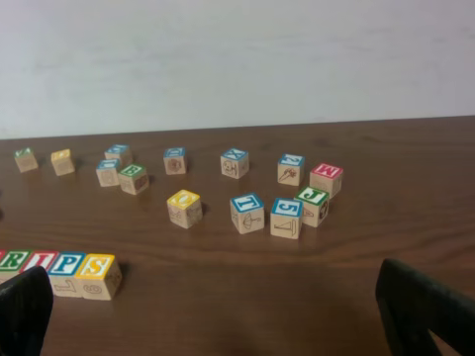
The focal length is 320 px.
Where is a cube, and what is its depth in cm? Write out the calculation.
Location: (99, 277)
Opposite edges: (75, 277), (121, 277)
Span in the image = 121 - 75 = 46 px
Actual span ≈ 4.2 cm
Distance = focal length × actual span / span in the image = 320 × 4.2 / 46 = 29.2 cm
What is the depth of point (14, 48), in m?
0.595
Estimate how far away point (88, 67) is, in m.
0.597
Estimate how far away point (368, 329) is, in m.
0.252
